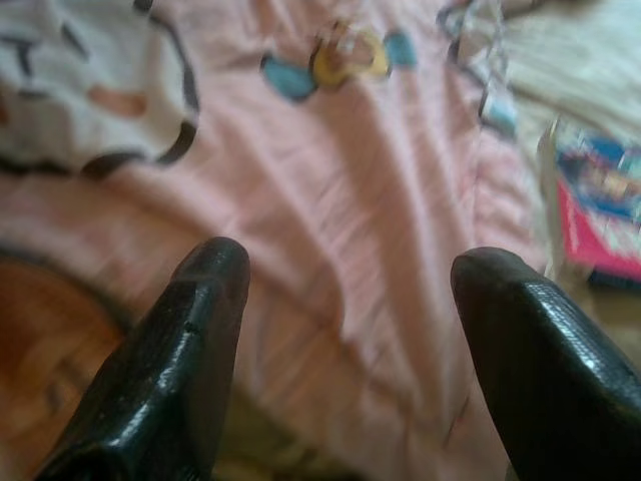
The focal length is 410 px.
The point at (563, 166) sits 0.316 m from the camera.
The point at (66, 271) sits 0.190 m from the camera.
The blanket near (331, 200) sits 0.253 m from the camera.
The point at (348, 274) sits 0.233 m from the camera.
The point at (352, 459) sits 0.231 m from the camera.
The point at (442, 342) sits 0.223 m from the camera.
